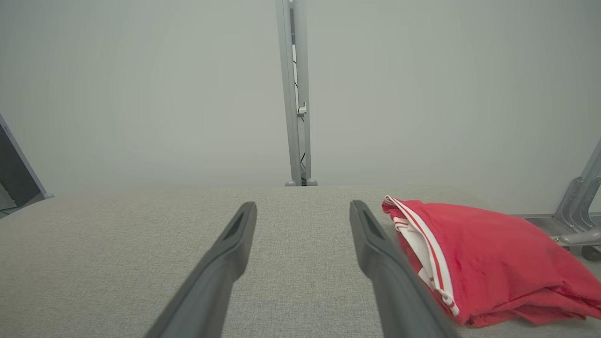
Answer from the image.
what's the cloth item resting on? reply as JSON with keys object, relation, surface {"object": "red cloth", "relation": "on", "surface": "light grey tabletop"}
Kindly provide the distance between pixel <520, 157> and the red garment at <488, 260>. Spell it out. Seven hundred seventy-seven millimetres
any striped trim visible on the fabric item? Yes, it has a white band with red stripes along its edge.
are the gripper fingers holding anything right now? No, the space between the fingers is empty.
